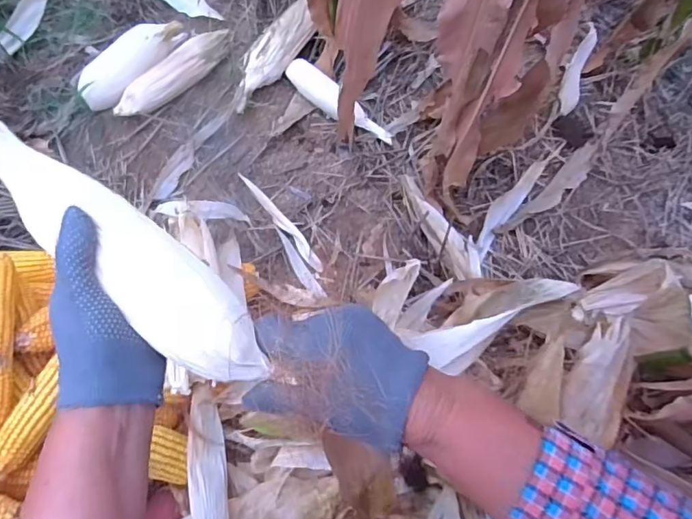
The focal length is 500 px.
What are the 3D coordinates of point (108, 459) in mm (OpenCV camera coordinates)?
(-140, 115, 294)

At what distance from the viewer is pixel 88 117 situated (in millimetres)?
897

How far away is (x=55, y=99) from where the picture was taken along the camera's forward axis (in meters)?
0.89

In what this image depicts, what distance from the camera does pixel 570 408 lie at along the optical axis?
610mm

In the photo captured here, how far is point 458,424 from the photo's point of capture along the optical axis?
1.081ft

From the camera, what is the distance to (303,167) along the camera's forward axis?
0.88 metres

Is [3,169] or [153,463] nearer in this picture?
[3,169]

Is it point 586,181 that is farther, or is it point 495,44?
point 586,181

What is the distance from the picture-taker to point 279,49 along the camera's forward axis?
34.39 inches

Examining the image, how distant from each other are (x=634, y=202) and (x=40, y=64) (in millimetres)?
1142

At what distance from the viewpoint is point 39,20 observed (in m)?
0.90

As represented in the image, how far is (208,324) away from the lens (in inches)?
12.52

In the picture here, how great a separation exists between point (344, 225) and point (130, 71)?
491 mm

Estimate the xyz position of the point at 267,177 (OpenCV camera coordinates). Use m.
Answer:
(-0.144, -0.148, 0.877)

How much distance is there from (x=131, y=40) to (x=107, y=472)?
812mm

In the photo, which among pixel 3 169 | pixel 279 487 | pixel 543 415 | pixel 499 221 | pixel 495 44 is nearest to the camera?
pixel 3 169

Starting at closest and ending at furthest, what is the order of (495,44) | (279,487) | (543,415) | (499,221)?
(495,44) → (543,415) → (279,487) → (499,221)

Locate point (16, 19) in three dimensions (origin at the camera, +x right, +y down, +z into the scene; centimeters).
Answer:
(-65.1, -47.2, 86.8)

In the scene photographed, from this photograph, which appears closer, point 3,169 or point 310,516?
point 3,169

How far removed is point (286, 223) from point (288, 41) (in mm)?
340

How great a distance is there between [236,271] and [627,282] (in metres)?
0.53

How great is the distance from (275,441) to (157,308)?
471 mm

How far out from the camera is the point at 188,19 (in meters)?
0.95
